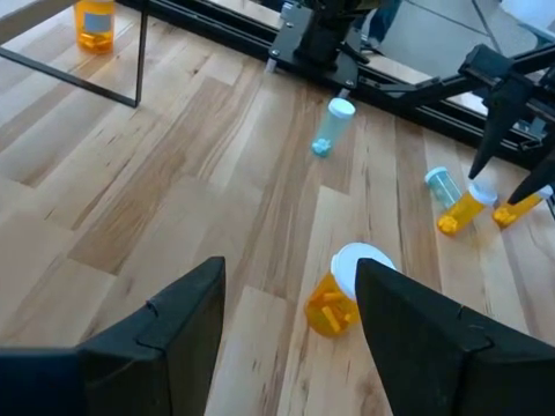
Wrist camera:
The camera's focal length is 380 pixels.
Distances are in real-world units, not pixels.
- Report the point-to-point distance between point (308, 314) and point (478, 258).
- It comes to 21.8 cm.
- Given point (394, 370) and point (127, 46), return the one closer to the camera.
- I'd say point (394, 370).
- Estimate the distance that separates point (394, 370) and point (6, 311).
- roughly 24.2 cm
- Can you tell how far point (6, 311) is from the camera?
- It's about 22.4 cm away.
